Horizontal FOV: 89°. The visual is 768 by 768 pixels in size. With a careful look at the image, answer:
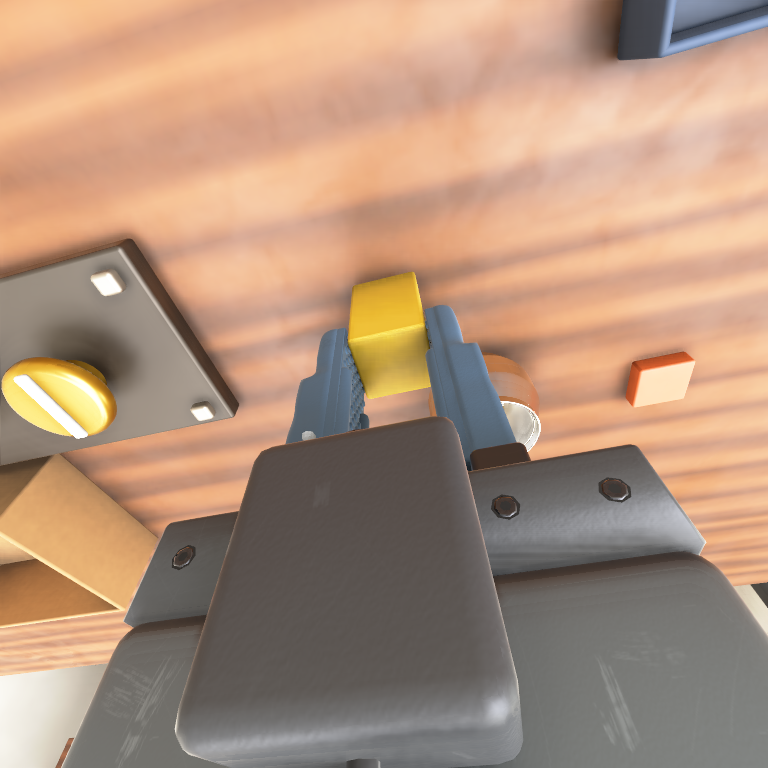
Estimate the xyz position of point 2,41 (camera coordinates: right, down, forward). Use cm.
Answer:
(-12.5, -11.2, 12.6)

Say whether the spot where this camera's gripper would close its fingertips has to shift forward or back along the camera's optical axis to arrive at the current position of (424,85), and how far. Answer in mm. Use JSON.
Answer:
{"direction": "back", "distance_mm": 21}

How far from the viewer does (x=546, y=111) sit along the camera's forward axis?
14.2 cm

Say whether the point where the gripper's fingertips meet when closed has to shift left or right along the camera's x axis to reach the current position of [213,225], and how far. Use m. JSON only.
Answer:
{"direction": "left", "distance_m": 0.076}

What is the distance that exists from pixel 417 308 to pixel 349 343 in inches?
1.18

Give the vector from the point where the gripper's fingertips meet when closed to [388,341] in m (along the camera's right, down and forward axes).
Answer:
(-0.002, -0.001, -0.014)

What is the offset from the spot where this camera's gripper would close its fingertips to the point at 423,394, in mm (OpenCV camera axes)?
(20, 21, 68)

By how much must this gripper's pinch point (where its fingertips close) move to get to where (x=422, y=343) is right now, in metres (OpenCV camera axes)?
(0.011, 0.000, -0.013)

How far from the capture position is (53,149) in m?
0.145

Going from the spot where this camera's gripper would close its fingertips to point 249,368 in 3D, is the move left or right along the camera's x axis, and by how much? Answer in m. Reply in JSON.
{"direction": "left", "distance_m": 0.077}

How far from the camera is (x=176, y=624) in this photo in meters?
0.064

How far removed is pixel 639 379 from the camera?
21.0cm

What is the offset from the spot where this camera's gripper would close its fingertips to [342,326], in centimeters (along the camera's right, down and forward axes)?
(-2.4, -1.4, 3.8)

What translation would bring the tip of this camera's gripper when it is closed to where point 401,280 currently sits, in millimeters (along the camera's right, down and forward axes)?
(4, -31, 15)

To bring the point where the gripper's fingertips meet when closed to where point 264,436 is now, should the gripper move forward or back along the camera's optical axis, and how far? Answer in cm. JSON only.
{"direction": "forward", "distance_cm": 8.6}

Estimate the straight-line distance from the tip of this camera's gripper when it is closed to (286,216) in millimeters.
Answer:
71

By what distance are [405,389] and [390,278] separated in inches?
2.14

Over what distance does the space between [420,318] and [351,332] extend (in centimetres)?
2.7

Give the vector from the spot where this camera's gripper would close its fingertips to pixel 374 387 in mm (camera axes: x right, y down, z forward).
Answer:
(-7, 17, -1)

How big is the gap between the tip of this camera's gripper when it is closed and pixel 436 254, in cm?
5.0
